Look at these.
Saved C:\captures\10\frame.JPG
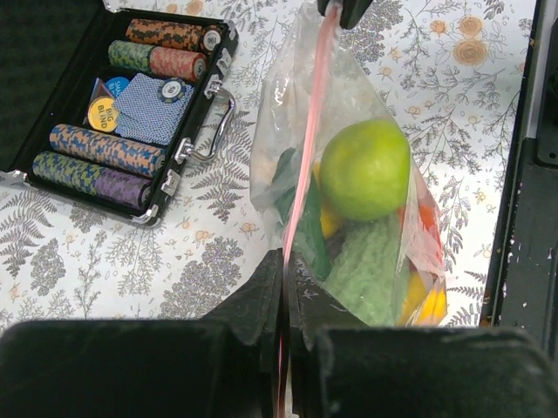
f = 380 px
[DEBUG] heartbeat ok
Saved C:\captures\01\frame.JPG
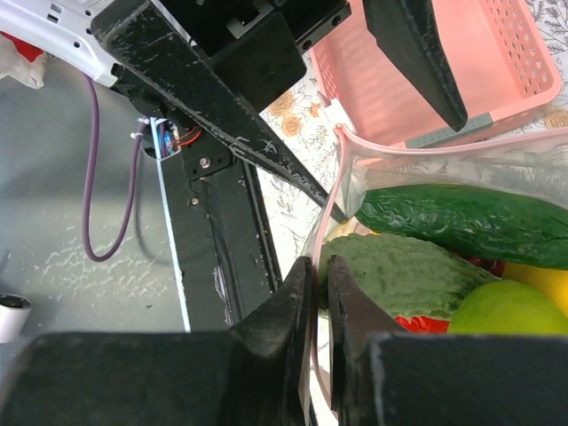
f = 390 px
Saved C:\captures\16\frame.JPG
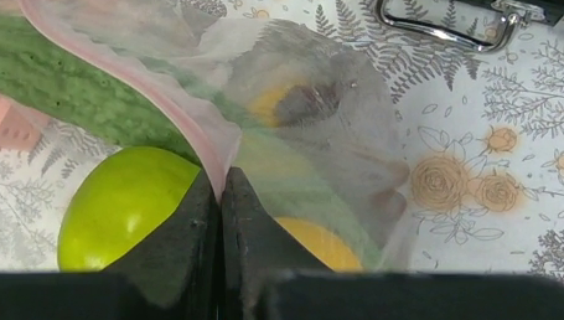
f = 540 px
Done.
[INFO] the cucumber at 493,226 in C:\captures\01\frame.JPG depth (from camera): 17 cm
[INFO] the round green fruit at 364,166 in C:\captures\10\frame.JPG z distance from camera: 24 cm
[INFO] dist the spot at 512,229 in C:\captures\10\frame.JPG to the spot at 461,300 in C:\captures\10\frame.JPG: 9 cm
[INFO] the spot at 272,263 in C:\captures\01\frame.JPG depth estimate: 48 cm
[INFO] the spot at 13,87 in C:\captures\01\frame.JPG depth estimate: 75 cm
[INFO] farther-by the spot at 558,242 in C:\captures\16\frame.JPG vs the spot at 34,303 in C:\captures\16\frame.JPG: 37 cm
